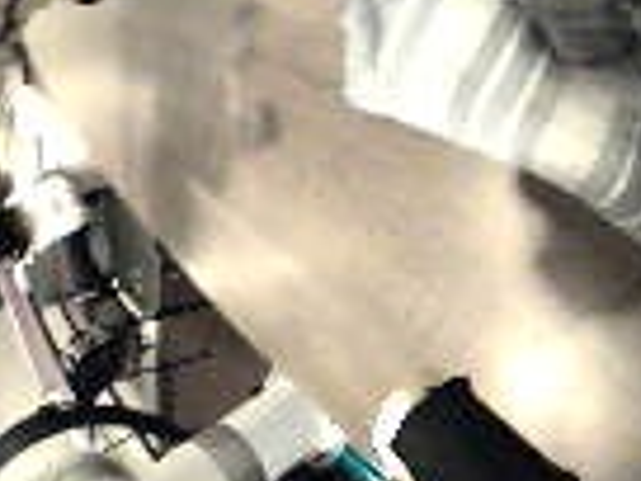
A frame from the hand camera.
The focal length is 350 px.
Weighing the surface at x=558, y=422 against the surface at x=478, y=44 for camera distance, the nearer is the surface at x=478, y=44.
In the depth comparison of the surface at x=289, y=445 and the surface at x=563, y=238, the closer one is the surface at x=563, y=238.
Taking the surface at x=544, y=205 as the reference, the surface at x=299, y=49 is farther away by 0.060m.
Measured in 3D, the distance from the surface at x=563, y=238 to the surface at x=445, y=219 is 0.061m.
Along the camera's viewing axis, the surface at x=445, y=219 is 0.189m out.
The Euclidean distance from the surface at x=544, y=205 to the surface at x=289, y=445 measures 0.356m.
